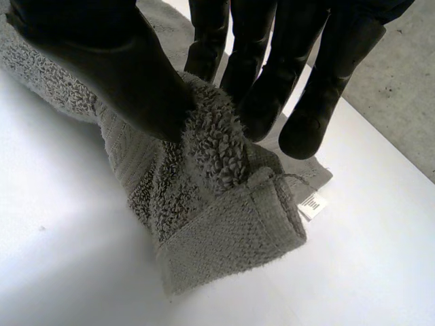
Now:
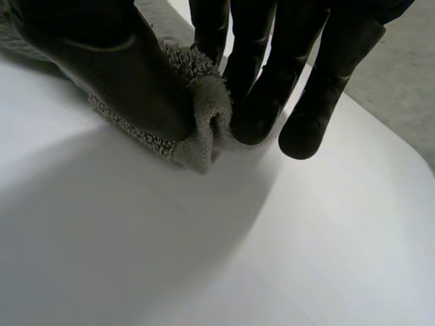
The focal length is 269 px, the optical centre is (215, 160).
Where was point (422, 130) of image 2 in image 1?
out of view
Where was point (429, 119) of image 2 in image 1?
out of view
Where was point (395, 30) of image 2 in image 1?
out of view
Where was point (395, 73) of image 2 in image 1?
out of view
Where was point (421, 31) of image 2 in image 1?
out of view
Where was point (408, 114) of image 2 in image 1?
out of view
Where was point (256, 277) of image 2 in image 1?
out of view
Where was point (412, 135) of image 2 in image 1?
out of view
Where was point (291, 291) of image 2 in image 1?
out of view
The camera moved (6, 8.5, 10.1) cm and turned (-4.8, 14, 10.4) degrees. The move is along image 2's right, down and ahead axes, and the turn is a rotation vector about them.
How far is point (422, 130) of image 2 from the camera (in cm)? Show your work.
Match in image 1: out of view, so can't triangulate
Depth: about 53.3 cm
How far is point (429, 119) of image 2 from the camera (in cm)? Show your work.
Match in image 1: out of view, so can't triangulate
Depth: about 52.1 cm
